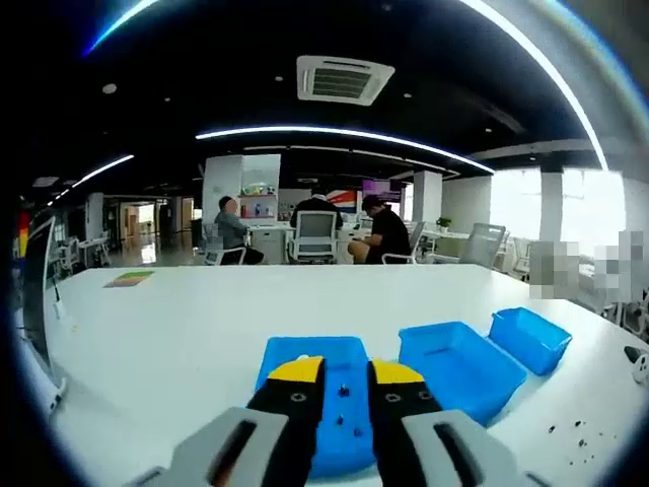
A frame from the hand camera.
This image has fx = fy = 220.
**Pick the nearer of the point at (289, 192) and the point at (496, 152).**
The point at (496, 152) is nearer.

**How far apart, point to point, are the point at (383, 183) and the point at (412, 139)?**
Around 1.60 m, point to point.

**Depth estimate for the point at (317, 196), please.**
2.43 m, roughly.

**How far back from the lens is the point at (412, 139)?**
The depth is 3.54 m.

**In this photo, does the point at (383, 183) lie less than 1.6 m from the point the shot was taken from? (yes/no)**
No

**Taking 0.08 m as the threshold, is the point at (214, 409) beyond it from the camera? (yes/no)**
Yes

